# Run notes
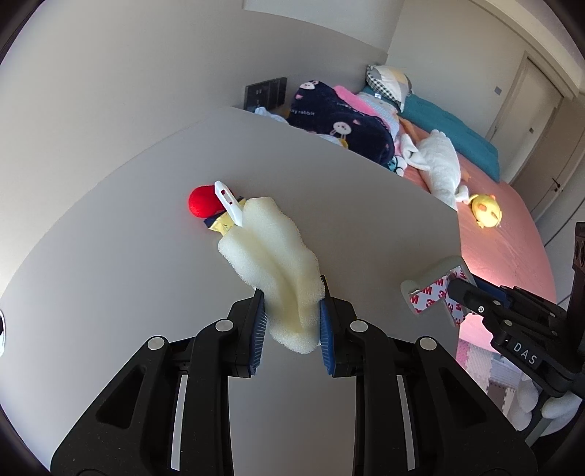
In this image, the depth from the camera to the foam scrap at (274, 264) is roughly 0.105 m.
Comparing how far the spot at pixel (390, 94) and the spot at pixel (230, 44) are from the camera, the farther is the spot at pixel (390, 94).
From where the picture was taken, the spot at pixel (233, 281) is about 0.187 m away.
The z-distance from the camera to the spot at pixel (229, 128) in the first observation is 0.340 m.
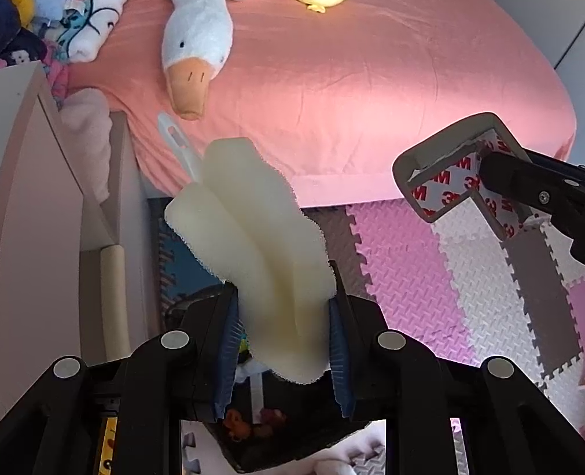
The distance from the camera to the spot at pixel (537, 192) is 0.124 m.
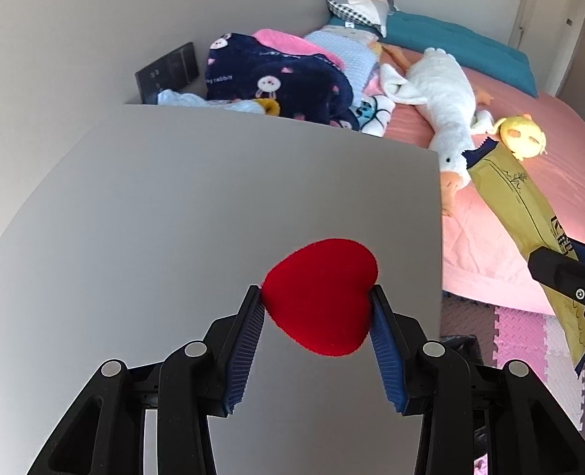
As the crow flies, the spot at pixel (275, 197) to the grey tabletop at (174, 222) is 0.094 m.
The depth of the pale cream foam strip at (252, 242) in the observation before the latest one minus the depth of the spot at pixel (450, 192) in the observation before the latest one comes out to -0.047 m.
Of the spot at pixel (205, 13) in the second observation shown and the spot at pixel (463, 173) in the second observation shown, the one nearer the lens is the spot at pixel (463, 173) in the second observation shown.
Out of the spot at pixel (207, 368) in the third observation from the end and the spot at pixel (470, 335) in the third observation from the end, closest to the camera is the spot at pixel (207, 368) in the third observation from the end.
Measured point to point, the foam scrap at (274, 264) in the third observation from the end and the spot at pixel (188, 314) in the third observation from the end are 0.107 m apart.
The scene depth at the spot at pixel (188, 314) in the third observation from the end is 0.160 m.
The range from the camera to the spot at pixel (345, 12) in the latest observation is 1.240 m.
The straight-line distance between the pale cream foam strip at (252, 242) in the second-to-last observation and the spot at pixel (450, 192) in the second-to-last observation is 0.099 m.
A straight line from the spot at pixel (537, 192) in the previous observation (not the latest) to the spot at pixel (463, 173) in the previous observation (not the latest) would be 0.038 m long.
